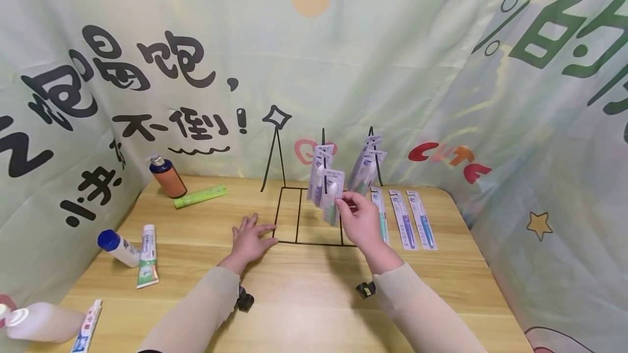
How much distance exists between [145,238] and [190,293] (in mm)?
266

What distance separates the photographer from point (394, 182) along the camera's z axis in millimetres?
788

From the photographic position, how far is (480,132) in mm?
588

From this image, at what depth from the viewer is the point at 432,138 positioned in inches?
24.37

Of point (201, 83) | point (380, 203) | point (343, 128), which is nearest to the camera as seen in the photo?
point (201, 83)

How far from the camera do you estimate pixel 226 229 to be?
0.639 meters

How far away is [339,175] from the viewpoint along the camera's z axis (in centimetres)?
42.3

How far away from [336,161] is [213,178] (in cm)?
42.7

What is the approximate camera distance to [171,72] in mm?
484

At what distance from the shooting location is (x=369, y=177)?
1.709ft

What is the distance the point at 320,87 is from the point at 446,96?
0.913ft

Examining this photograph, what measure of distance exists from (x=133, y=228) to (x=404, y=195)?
804mm

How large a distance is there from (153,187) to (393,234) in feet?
2.460

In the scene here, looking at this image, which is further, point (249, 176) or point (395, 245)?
point (249, 176)

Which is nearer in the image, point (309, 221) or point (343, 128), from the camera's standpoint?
point (343, 128)

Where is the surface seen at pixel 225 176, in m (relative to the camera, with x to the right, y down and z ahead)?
(-0.287, 0.002, 0.784)

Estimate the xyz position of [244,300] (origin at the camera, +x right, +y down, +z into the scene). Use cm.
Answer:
(-13.6, 28.9, 48.1)

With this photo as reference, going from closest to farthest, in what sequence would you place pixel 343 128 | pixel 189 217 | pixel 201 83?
1. pixel 201 83
2. pixel 343 128
3. pixel 189 217

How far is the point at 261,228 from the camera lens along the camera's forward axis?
0.594 meters

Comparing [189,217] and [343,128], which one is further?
[189,217]

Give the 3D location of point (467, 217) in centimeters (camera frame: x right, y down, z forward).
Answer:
(48.4, 14.1, 70.7)

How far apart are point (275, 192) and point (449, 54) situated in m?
0.578

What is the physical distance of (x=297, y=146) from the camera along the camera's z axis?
2.108 feet
